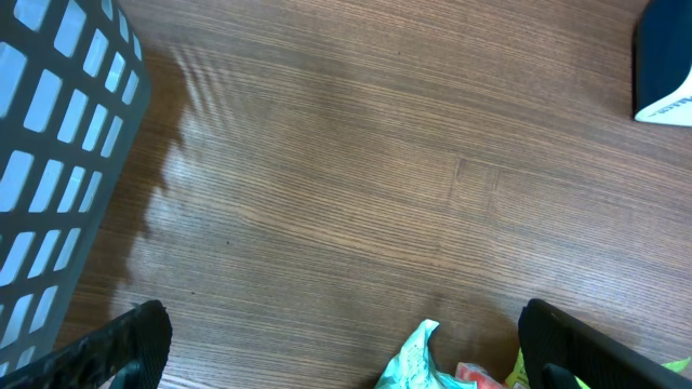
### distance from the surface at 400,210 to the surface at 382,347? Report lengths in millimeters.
Approximately 110 millimeters

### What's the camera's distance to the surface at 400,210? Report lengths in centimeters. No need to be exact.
Approximately 29 centimeters

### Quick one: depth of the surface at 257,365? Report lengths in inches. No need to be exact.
Approximately 10 inches

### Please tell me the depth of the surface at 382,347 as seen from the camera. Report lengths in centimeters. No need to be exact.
Approximately 28 centimeters

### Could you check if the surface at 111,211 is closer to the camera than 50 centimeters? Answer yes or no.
Yes

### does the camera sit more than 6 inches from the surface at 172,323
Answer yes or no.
Yes

